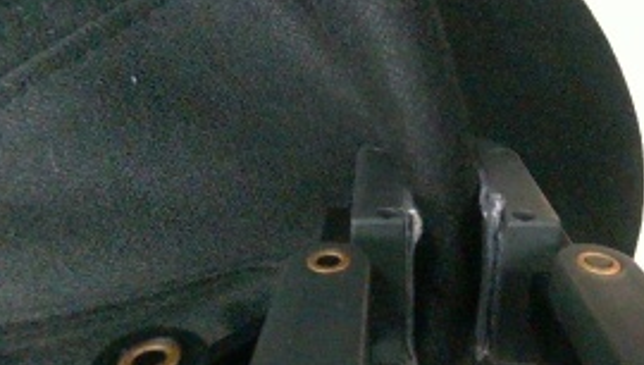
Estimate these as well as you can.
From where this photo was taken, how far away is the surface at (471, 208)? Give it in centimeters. Somewhere near 8.9cm.
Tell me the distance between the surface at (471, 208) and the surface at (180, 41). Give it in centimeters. It comes to 9.8cm.
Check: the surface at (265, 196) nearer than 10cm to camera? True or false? False
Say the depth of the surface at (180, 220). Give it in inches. I'd say 6.3in.
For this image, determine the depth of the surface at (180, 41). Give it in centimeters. It's roughly 14.7cm from the lens.
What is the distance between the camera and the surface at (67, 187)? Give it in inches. 6.1in from the camera.
